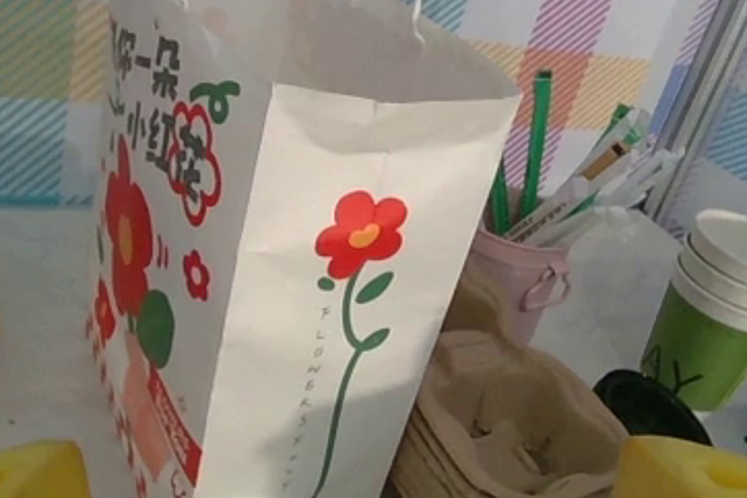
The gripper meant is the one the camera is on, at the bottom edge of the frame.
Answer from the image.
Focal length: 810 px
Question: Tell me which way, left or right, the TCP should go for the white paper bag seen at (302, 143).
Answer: left

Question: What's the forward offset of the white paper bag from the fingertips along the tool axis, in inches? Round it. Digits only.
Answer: 8

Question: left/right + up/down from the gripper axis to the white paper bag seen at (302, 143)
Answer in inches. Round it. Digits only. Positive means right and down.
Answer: [-1, 2]

